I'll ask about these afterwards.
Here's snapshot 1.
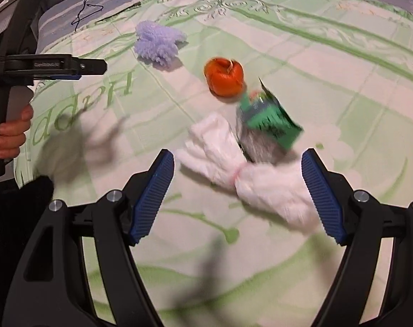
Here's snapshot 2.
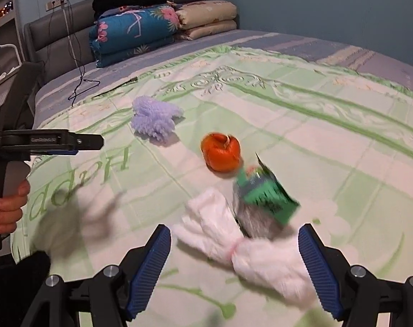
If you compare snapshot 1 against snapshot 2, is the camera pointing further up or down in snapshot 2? Up.
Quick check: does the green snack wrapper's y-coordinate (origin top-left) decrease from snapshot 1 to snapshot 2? No.
